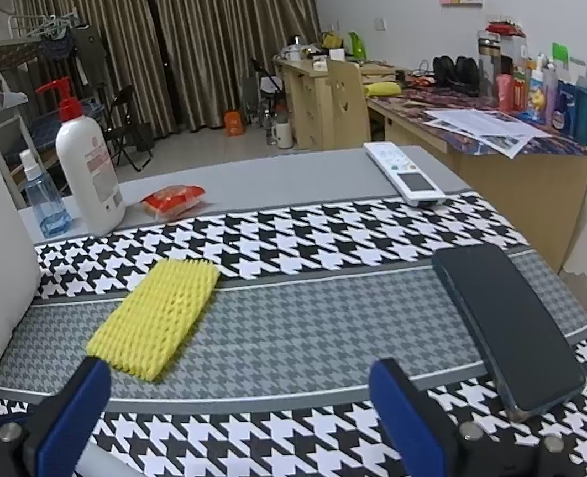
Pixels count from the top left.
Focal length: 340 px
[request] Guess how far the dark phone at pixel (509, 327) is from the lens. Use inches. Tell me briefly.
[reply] 7.8 in, roughly.
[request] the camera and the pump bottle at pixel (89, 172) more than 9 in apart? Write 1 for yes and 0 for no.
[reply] 1
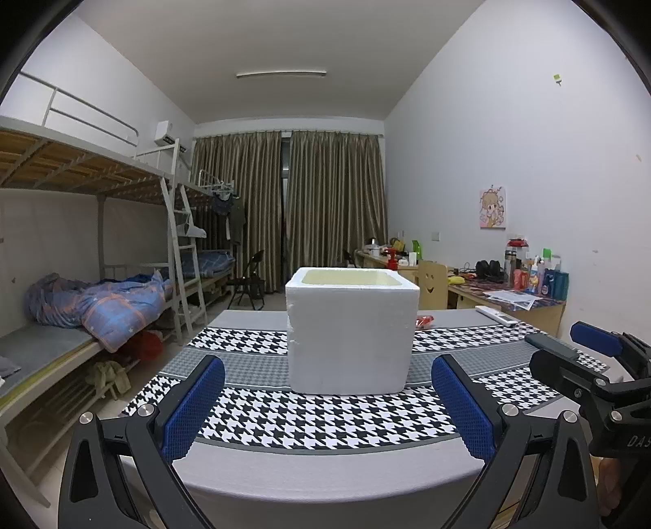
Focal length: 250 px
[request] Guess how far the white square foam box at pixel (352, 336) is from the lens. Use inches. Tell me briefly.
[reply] 12.5 in, roughly.
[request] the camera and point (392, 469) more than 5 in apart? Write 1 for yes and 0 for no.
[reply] 1
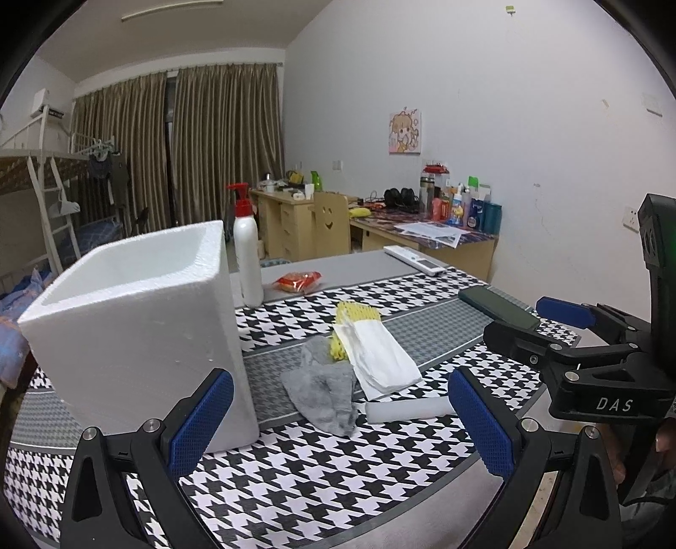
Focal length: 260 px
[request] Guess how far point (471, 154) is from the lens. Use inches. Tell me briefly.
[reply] 41.6 in, roughly.
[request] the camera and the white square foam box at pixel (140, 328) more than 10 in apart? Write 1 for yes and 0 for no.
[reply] 0
